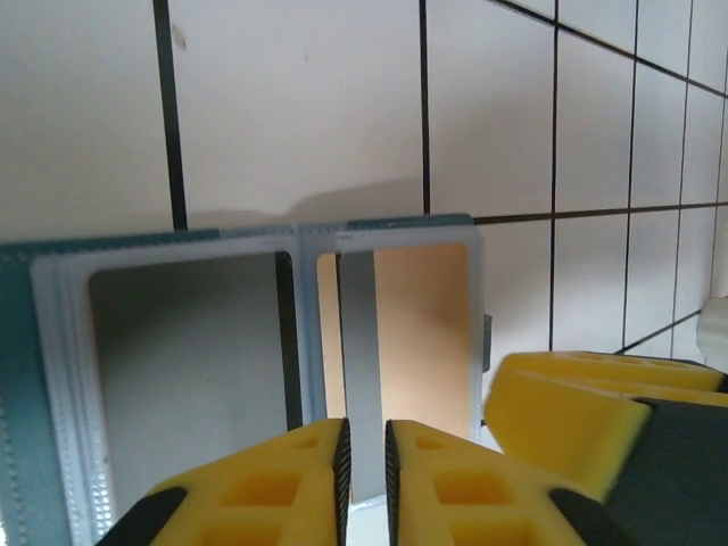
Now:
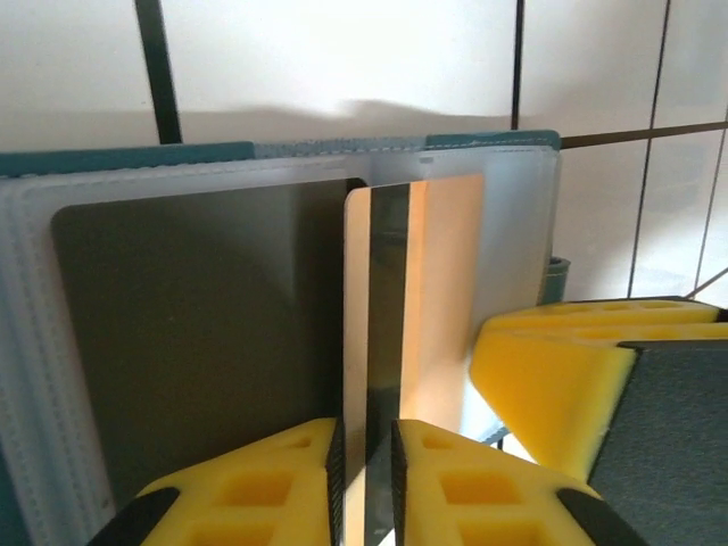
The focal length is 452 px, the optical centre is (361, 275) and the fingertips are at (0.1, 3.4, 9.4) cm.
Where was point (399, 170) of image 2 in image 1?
[322, 245]
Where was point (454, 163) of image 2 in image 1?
[372, 240]
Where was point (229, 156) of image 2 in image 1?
[203, 238]
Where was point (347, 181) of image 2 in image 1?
[276, 253]
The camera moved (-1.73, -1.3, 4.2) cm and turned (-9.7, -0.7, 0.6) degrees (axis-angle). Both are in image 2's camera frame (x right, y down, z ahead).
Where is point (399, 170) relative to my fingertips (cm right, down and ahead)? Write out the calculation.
In image 1: (322, 245)
Lens distortion: small
Corrected for the turn = (322, 245) rotated by (9.7, 0.7, -0.6) degrees = (326, 167)
Parallax in x = 326 - 399 = -73 px
Pixels from centre = 326 - 361 = -35 px
Depth = (focal length * move right - pixels from centre * move ahead) / parallax = (452 * (-1.73) - (-35) * 4.2) / (-73) = (-781.96 - (-147)) / (-73) = -634.96 / (-73) = 8.7 cm
Right of the camera = (x - centre x) * depth / focal length = (399 - 361) * 8.7 / 452 = 0.7 cm
Down from the camera = (y - centre y) * depth / focal length = (170 - 275) * 8.7 / 452 = -2.0 cm
Offset = (right, down, depth) - fingertips = (0.7, -2.0, 8.7) - (0.1, 3.4, 9.4) = (0.6, -5.4, -0.7) cm
Between the fingers? no
